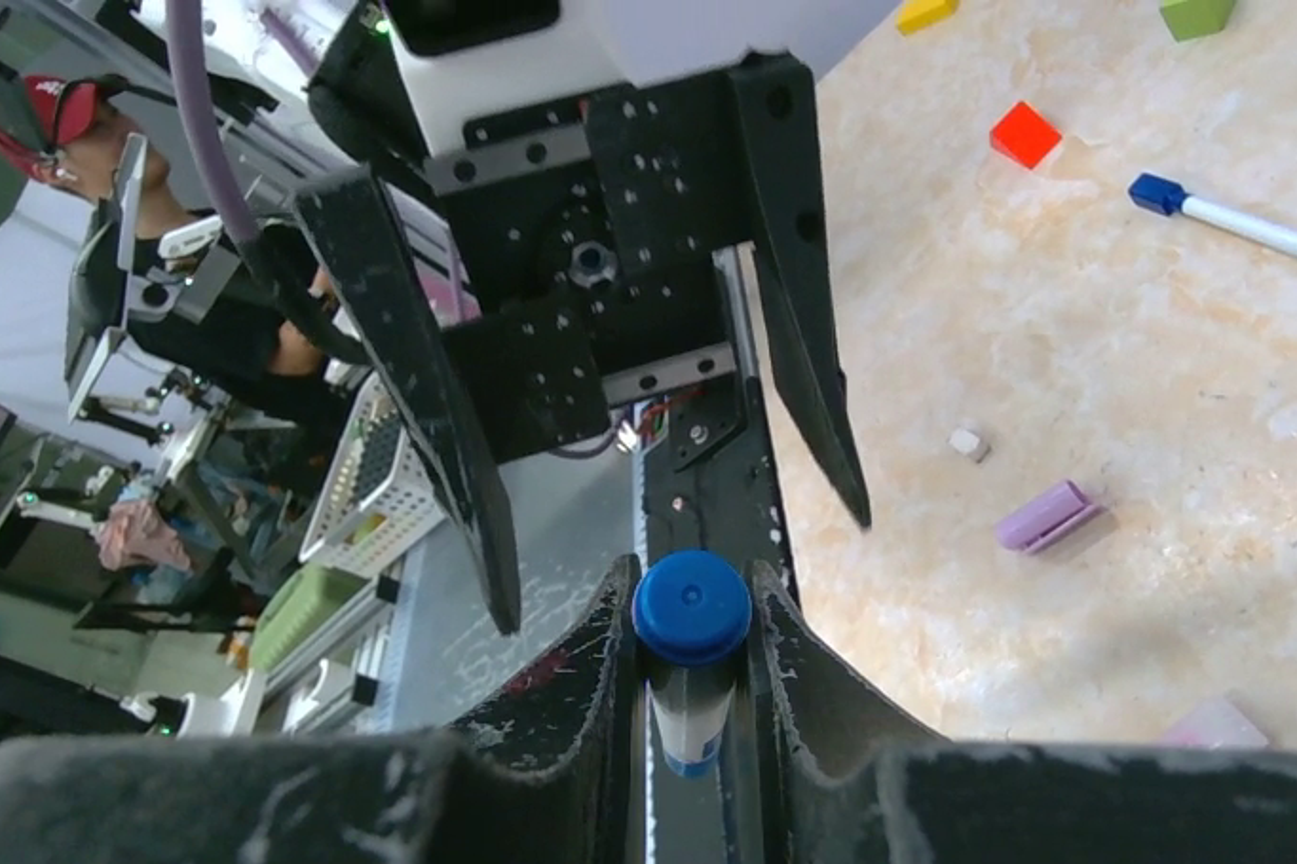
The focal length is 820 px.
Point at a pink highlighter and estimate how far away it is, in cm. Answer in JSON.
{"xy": [1051, 517], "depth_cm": 35.7}
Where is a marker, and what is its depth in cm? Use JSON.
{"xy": [1157, 194], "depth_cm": 40.1}
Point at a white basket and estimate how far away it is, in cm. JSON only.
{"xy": [363, 532], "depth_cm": 88.0}
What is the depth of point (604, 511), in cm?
65.4
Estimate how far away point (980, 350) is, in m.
0.45
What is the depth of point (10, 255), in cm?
280.9
